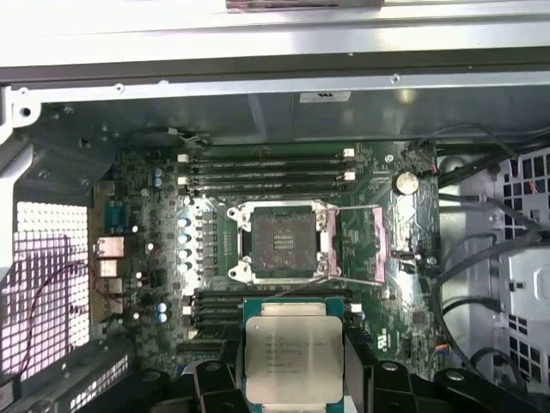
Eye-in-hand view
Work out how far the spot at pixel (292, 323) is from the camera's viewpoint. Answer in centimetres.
14.5 centimetres
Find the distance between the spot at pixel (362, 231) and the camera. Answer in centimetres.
31.3 centimetres
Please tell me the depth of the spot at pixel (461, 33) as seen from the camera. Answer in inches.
13.2 inches
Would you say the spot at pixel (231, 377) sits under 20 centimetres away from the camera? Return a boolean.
true
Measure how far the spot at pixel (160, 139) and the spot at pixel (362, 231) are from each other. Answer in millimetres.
197 millimetres
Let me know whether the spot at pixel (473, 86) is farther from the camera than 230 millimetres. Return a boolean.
false
